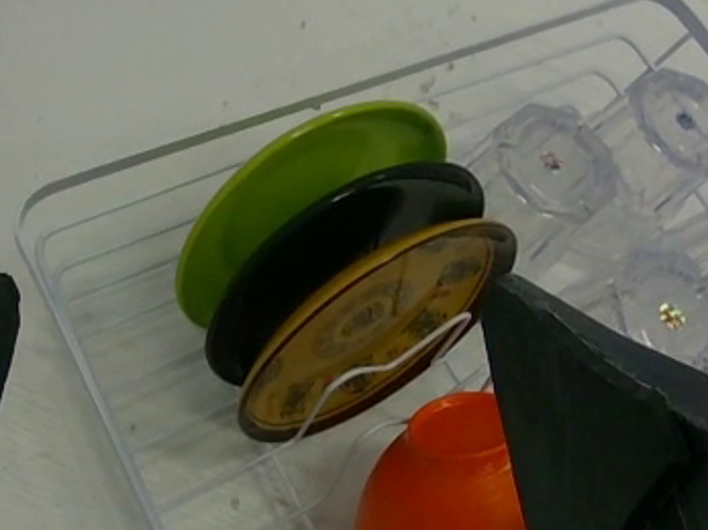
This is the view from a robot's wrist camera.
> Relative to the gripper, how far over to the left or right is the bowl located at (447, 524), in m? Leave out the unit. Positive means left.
-0.069
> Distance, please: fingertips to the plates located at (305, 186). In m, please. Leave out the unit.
0.183
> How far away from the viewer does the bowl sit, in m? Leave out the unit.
0.299
